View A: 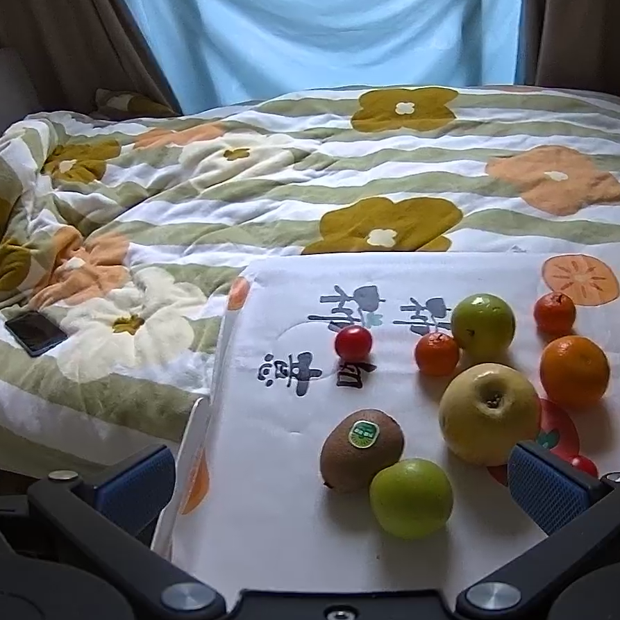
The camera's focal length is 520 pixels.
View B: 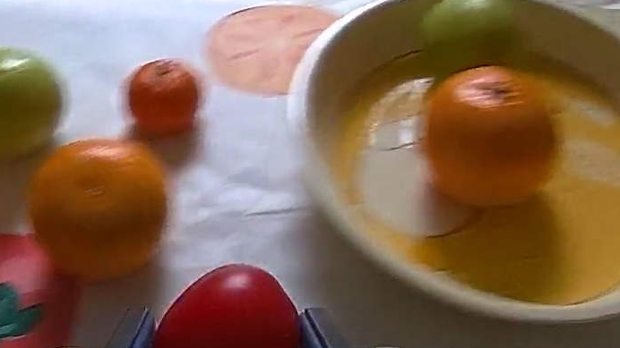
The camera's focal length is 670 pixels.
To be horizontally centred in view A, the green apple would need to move left.
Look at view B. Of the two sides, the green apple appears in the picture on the left.
